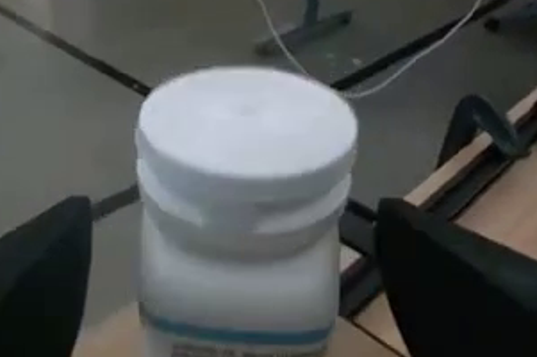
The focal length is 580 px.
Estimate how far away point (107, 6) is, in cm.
319.3
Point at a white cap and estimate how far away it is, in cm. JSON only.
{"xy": [248, 131], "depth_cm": 9.3}
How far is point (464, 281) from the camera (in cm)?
7.9
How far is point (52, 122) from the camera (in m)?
2.171
